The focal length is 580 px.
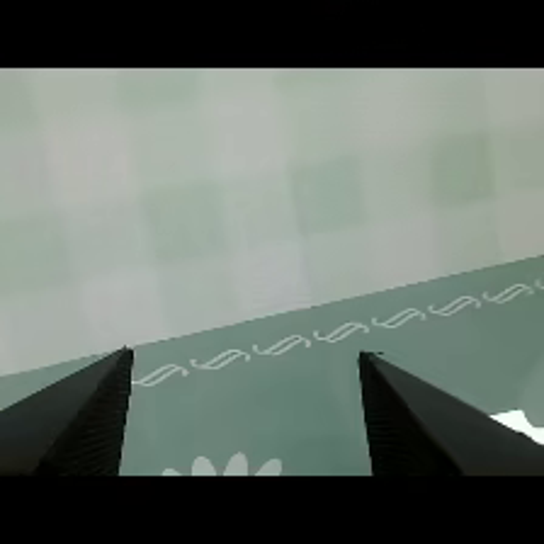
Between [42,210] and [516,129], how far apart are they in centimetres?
25.7

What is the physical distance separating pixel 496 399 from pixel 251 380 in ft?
0.502

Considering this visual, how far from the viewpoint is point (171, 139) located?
288mm

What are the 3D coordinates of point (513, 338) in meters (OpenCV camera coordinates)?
(0.155, 0.034, 0.347)

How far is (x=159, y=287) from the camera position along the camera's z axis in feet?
0.977

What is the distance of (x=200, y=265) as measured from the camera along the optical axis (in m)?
0.300

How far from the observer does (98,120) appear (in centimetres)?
27.9

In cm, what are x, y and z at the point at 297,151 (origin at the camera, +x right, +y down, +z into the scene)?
(2.3, -6.7, 30.2)

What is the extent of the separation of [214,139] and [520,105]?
6.82 inches

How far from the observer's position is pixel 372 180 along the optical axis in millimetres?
313

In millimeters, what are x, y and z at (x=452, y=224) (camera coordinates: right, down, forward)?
(112, -32, 326)

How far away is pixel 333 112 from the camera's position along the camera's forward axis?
0.303m

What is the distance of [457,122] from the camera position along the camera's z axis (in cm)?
31.8

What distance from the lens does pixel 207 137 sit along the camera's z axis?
0.956 ft

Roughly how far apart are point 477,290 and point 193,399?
0.173m

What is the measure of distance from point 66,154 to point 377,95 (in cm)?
16.1

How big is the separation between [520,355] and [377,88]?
18.0 cm

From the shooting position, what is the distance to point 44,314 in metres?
0.288
